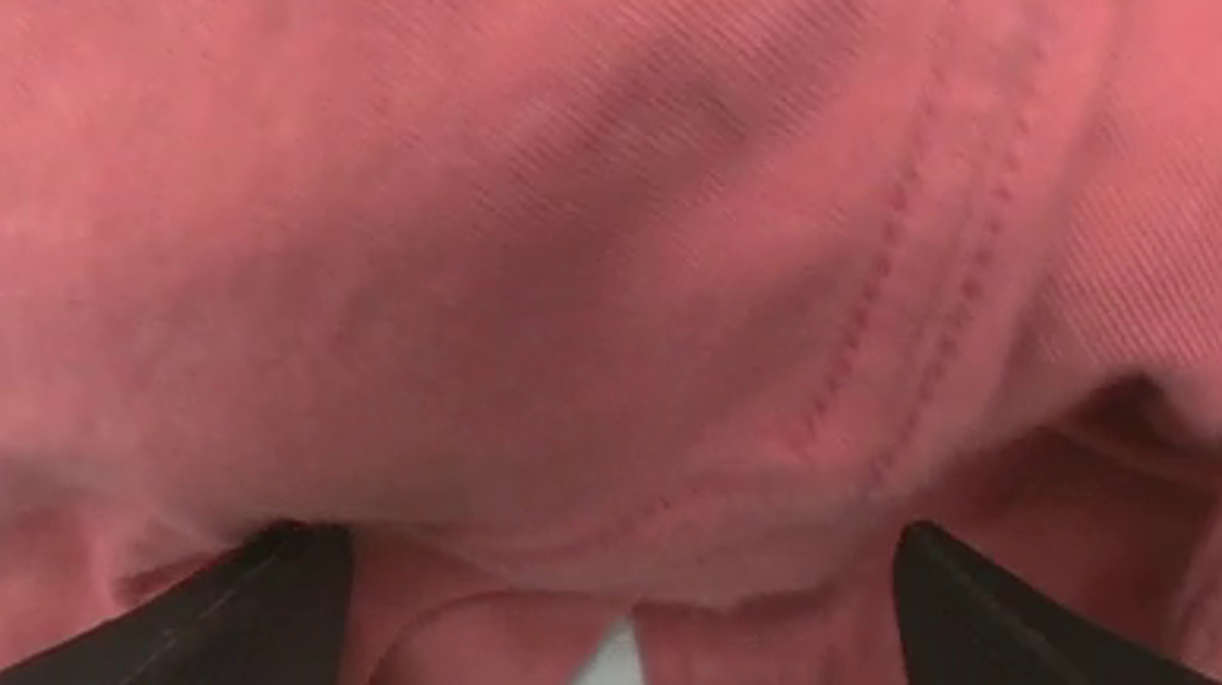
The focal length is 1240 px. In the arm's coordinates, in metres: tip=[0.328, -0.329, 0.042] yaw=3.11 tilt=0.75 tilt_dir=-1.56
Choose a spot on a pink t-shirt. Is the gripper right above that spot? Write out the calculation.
Pink t-shirt: pixel (601, 118)
Going straight down, the gripper lands at: (611, 549)
Error right in the picture: about 0.002 m
Error up in the picture: about 0.046 m
Picture right, in the arm's axes = (cos(yaw), sin(yaw)) = (cos(3.11), sin(3.11)) = (-1.000, 0.032)
Picture up, in the arm's axes = (-sin(yaw), cos(yaw)) = (-0.032, -1.000)
Move = error right * picture right + error up * picture up = 0.002 * (-1.000, 0.032) + 0.046 * (-0.032, -1.000) = (-0.003, -0.046) m
Goal = tip + move = (0.328, -0.329) + (-0.003, -0.046) = (0.325, -0.375) m
Length of the move = sqrt((-0.003)^2 + (-0.046)^2) = 0.046 m
Lined up (within 0.02 m)? 0.046 >= 0.02, so no
